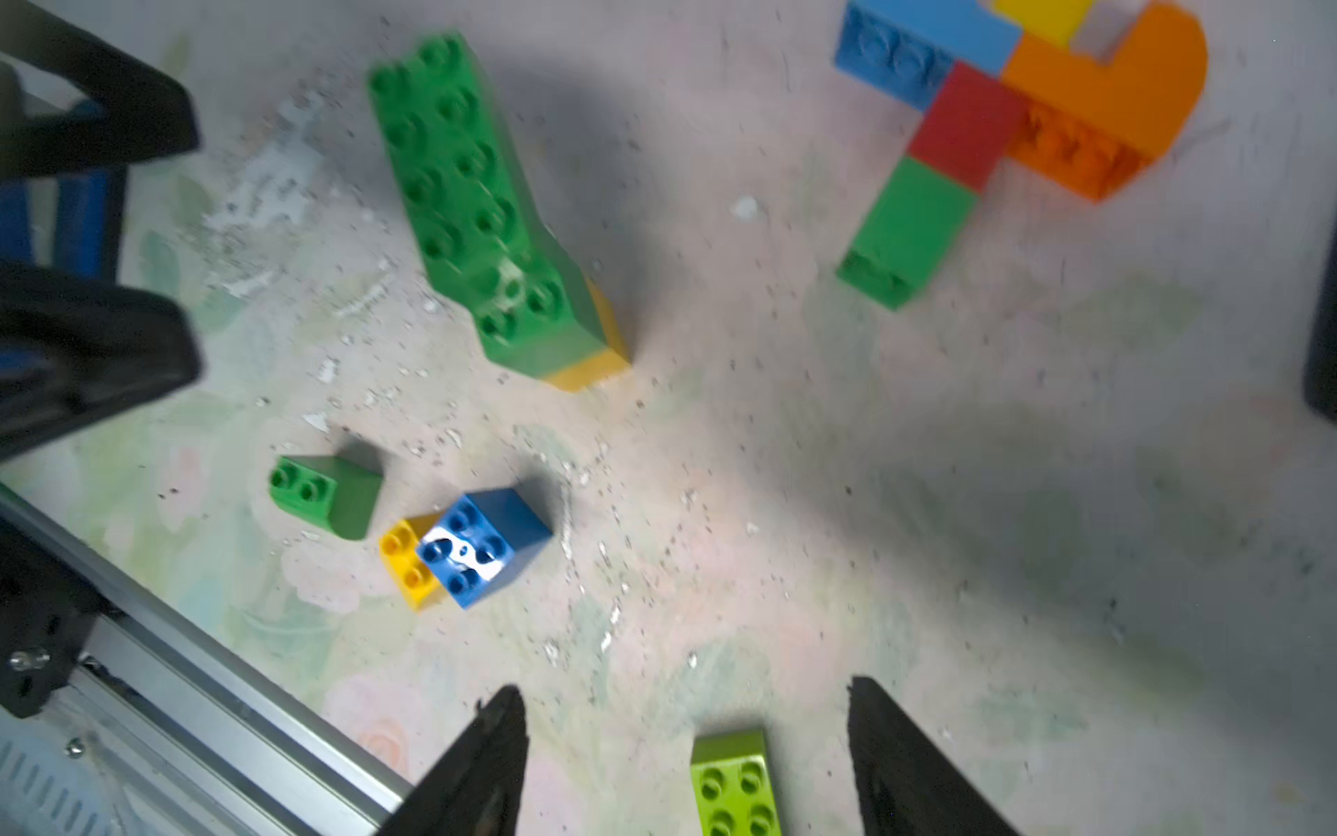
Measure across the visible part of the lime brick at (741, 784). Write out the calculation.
True size ~ 3.1 cm
Edges: (694, 793), (771, 780)
Apparent size = sqrt((771 - 694)**2 + (793 - 780)**2) = 78 px
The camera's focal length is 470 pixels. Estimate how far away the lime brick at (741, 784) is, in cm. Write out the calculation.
Depth = focal length * true size / apparent size = 470 * 3.1 / 78 = 18.7 cm
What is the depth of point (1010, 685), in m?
0.196
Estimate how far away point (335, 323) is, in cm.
24.7
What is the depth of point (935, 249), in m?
0.179
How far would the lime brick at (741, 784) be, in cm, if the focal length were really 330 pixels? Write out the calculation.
Depth = focal length * true size / apparent size = 330 * 3.1 / 78 = 13.1 cm
